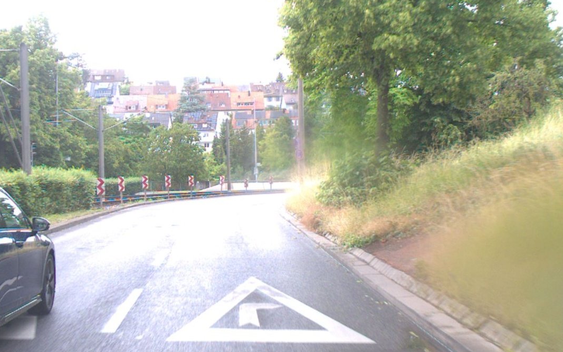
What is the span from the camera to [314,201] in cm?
2326

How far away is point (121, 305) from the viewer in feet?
33.5

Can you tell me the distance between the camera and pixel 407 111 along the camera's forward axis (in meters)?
46.5

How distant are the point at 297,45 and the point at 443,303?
13434 mm

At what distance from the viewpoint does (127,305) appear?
33.3 ft

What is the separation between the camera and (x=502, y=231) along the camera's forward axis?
891 cm

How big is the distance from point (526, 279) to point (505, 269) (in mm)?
687

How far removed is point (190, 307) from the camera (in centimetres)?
1021

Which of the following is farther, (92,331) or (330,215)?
(330,215)

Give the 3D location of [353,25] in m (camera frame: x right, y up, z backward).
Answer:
(1.62, 3.23, -19.20)

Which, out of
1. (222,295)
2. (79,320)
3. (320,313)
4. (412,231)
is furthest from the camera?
(412,231)

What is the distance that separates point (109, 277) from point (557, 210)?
6.92 m

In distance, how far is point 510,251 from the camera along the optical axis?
8.74 m

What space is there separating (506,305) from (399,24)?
12.1 metres

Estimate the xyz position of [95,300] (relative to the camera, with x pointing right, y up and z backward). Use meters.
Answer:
(-2.33, -1.48, -10.59)

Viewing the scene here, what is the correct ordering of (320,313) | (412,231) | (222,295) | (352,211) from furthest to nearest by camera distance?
1. (352,211)
2. (412,231)
3. (222,295)
4. (320,313)

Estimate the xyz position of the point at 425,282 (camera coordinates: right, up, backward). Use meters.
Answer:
(1.77, -1.25, -10.60)

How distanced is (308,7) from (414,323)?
11195 mm

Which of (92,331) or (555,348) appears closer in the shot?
(555,348)

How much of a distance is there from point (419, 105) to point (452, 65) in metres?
29.5

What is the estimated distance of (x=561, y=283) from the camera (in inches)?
303

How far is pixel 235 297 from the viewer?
36.2 ft

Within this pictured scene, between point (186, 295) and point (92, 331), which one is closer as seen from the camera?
point (92, 331)
